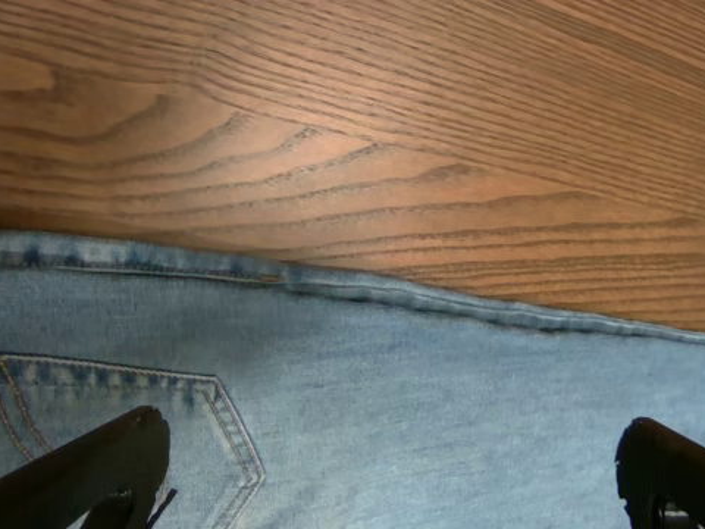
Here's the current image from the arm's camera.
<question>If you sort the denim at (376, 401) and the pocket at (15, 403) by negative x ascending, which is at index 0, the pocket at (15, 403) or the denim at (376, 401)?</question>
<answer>the denim</answer>
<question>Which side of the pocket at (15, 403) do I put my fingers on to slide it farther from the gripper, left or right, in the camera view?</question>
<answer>right</answer>
